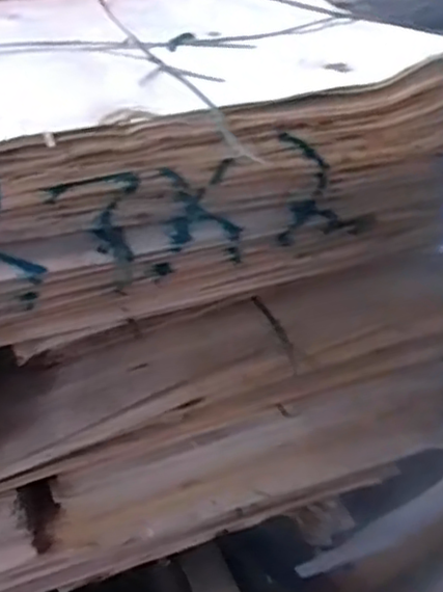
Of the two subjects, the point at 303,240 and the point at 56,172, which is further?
the point at 303,240

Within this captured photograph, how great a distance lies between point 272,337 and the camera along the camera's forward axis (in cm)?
102.0

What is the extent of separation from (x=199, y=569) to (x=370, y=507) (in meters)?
0.49

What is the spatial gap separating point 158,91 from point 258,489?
23.00 inches

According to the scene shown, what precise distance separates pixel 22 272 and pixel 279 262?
32.7 centimetres

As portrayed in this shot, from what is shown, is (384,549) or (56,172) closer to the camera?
(56,172)

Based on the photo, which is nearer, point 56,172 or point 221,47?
point 56,172

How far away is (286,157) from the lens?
0.79 meters

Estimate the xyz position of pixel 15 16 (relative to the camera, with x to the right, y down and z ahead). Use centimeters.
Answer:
(-33.5, -45.5, 113.8)

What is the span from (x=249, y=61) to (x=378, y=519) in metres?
1.12

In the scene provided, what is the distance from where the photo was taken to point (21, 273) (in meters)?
0.75

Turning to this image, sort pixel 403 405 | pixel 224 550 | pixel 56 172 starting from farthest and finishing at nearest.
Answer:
pixel 224 550, pixel 403 405, pixel 56 172

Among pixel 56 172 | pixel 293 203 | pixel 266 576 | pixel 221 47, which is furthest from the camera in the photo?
pixel 266 576

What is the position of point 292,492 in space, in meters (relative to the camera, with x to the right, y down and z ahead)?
(0.104, 0.294, 1.088)

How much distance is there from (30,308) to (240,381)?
0.34m

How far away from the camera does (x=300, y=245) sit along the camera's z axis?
2.969 ft

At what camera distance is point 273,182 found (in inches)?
31.79

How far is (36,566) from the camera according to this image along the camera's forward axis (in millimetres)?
982

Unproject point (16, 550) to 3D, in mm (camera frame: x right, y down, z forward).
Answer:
(-279, 346, 953)

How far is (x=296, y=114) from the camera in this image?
767 millimetres

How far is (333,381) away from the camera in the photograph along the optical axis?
1.09m

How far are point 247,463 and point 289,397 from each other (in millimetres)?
115

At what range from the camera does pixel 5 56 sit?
3.037 ft
